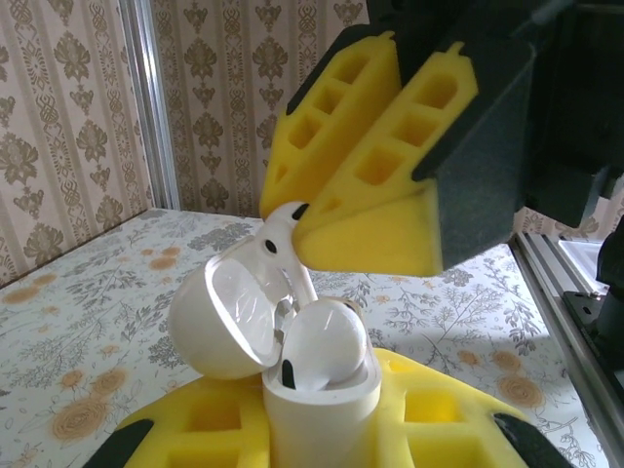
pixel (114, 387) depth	36.0 cm
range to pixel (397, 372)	7.7 cm
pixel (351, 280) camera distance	54.0 cm
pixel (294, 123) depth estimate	11.7 cm
